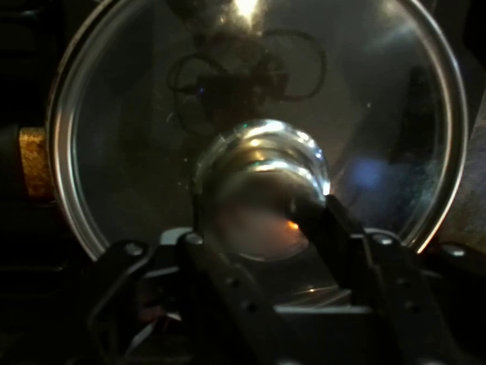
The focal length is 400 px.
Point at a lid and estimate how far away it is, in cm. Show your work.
Pixel: (199, 57)
Edges: (48, 121), (465, 111)
Size in the image = √((465 − 48)² + (121 − 111)²) = 417 px
True size ≈ 18.9 cm
Depth = focal length × true size / size in the image = 400 × 18.9 / 417 = 18.1 cm
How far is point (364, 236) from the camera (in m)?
0.129
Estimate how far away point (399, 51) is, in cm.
17.6
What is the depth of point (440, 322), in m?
0.084
